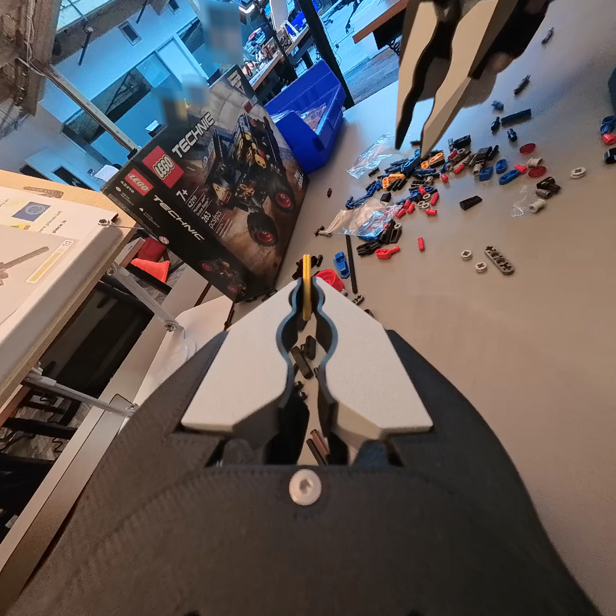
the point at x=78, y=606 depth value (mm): 37
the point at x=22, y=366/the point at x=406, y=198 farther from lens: point at x=406, y=198
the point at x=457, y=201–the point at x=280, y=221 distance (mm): 228
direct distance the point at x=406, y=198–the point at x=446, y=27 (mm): 133
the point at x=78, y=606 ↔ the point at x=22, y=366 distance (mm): 277
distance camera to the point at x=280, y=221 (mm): 382
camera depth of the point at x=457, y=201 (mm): 252
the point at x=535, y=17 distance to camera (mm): 192
